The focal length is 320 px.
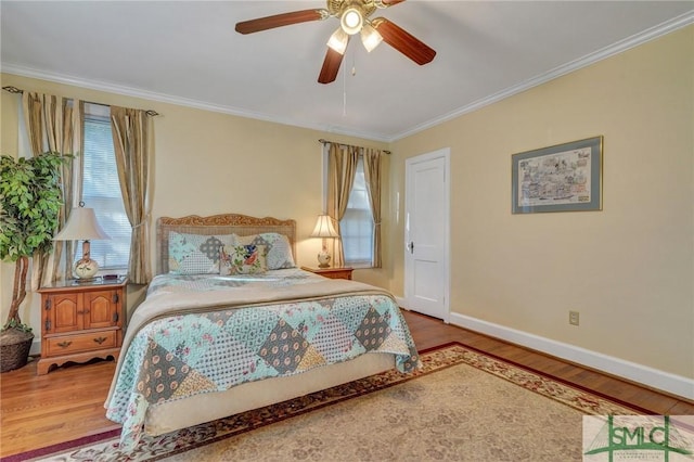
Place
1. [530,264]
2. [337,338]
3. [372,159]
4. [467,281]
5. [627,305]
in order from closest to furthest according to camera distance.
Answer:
[337,338]
[627,305]
[530,264]
[467,281]
[372,159]

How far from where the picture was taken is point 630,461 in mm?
1650

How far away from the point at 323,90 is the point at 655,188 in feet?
9.78

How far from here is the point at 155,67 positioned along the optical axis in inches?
115

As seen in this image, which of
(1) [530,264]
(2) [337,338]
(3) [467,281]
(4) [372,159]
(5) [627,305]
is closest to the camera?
(2) [337,338]

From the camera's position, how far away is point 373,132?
15.9 feet

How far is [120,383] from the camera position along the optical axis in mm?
1628

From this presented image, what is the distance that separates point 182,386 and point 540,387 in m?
2.46

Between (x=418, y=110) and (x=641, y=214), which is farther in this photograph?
(x=418, y=110)

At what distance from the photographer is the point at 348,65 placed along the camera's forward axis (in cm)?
286

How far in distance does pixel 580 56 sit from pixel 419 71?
4.42 ft

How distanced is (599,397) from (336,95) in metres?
3.51

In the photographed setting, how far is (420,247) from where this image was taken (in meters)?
4.55

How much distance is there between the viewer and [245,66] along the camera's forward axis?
113 inches

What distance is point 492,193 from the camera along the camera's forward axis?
358cm

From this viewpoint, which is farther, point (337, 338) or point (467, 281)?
point (467, 281)

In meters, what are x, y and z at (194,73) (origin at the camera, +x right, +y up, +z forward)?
(-1.43, 1.48, 3.00)

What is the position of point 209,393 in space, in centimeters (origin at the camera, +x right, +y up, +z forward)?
(-75, -89, 174)

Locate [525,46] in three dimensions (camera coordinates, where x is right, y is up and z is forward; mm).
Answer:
(1433, 1486, 2562)

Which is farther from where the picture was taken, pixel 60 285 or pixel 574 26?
pixel 60 285

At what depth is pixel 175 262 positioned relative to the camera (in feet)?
10.5

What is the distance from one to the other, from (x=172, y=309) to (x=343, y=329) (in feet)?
3.43

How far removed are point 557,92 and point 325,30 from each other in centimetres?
223
